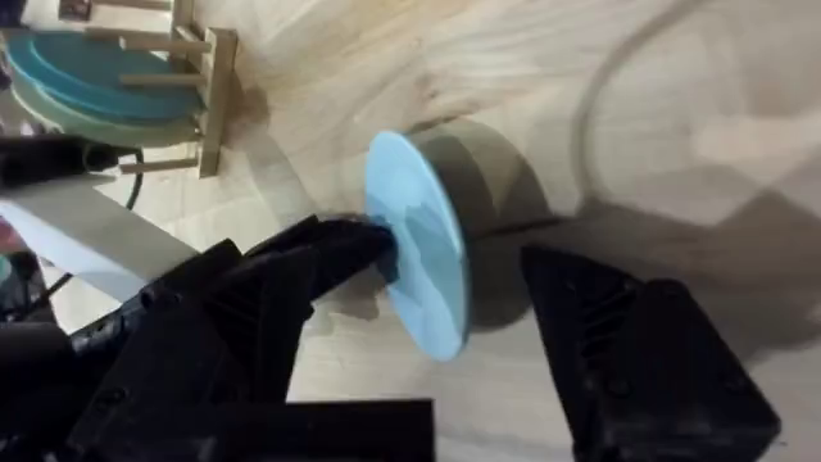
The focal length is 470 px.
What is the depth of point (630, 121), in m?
0.180
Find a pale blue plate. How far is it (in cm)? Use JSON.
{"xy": [417, 244], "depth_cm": 23.7}
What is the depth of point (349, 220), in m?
0.301
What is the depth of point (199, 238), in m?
0.454
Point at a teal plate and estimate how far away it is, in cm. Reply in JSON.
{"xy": [77, 64], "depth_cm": 30.9}
